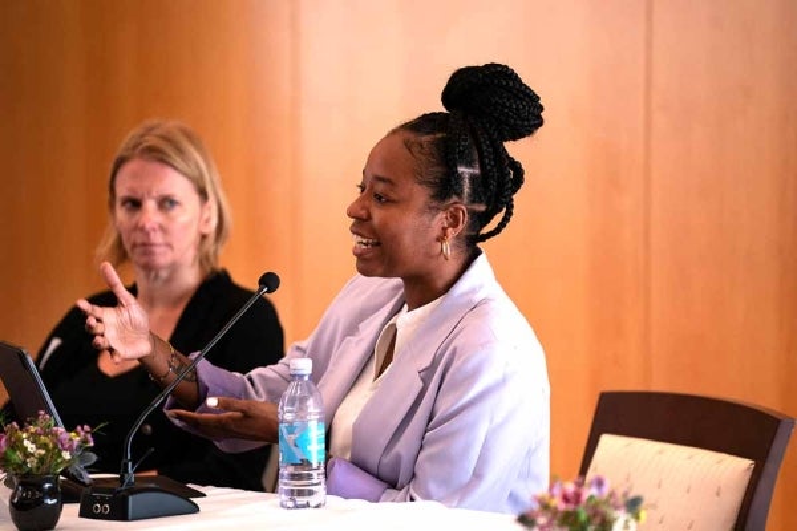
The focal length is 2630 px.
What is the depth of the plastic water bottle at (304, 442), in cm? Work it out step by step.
Endpoints: (302, 357), (301, 509)
True size ≈ 25.6 cm
Size in the image = √((302 − 301)² + (509 − 357)²) = 152 px
Distance = focal length × true size ÷ size in the image = 2630 × 25.6 ÷ 152 = 442.9 cm
